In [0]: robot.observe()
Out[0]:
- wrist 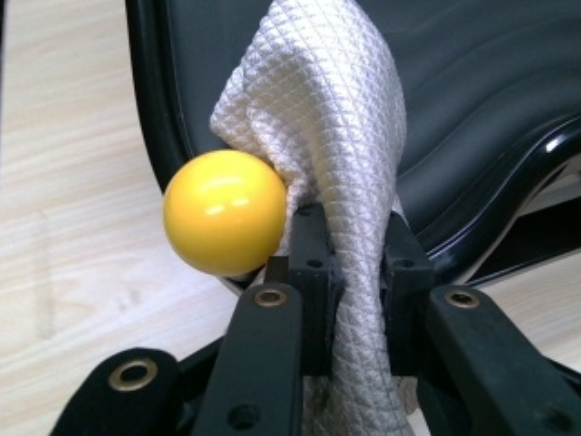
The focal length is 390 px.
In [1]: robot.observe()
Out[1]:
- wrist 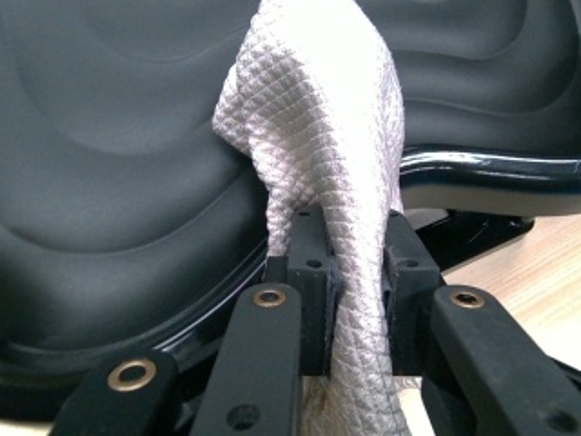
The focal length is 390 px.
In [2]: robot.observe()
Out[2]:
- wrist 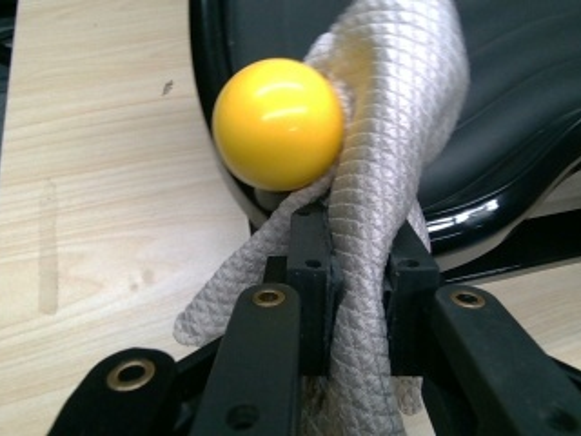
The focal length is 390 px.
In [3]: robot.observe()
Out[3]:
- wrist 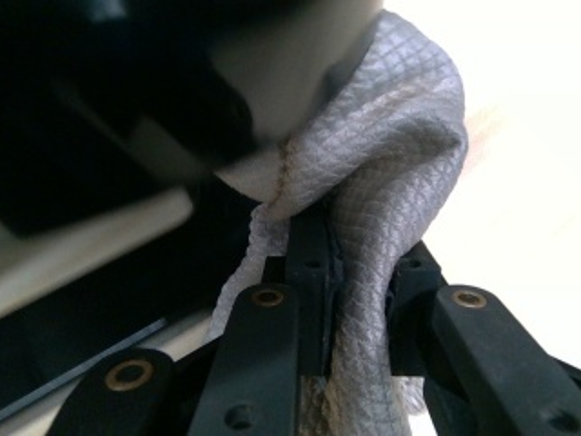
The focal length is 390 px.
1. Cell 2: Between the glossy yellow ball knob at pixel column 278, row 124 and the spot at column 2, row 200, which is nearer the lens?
The glossy yellow ball knob at pixel column 278, row 124
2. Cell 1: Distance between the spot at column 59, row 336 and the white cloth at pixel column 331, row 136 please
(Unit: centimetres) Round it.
10 cm
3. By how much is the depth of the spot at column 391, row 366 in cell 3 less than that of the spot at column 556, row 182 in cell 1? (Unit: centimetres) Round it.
5 cm
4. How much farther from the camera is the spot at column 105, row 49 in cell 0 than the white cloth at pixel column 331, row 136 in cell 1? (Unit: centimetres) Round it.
26 cm
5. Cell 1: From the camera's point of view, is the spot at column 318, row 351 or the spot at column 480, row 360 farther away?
The spot at column 318, row 351
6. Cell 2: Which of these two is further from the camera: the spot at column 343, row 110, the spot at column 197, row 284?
The spot at column 197, row 284
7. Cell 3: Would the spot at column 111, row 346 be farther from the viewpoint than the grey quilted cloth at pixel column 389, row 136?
Yes
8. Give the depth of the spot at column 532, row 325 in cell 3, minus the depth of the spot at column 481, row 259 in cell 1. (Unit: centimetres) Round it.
-11 cm
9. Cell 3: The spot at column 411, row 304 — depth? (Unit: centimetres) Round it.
8 cm
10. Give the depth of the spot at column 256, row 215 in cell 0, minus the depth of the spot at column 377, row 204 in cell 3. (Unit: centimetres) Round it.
2 cm
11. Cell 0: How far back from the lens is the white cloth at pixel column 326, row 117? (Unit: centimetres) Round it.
9 cm
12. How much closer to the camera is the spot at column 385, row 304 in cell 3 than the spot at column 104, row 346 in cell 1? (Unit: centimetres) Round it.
4 cm
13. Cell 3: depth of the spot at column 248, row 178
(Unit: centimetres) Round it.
9 cm
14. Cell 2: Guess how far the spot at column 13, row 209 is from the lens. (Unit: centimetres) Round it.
24 cm
